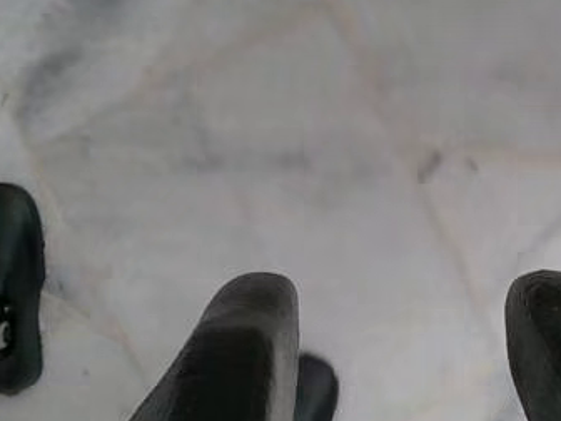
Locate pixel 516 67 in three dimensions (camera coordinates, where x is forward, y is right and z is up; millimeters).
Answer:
(644, 225, 136)

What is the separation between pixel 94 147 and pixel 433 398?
40.3 centimetres

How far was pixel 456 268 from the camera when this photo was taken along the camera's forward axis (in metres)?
0.64

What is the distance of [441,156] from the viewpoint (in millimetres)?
642

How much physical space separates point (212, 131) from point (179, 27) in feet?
0.34

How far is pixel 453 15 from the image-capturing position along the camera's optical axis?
644 millimetres

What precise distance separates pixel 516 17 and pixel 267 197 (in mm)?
294

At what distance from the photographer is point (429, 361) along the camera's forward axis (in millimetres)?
636

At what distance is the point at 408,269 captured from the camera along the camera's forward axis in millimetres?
640

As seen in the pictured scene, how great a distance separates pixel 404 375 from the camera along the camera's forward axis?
0.64 m

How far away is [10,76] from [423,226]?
0.42 m

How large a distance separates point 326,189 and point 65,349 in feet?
0.97

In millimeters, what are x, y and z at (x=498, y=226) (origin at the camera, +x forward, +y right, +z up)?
(639, 207, -15)

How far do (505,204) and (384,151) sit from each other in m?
0.13

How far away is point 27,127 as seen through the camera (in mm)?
657

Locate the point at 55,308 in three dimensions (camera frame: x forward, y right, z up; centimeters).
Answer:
(65.2, -21.7, -9.4)

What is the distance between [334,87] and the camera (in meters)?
0.65

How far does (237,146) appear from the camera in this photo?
649mm
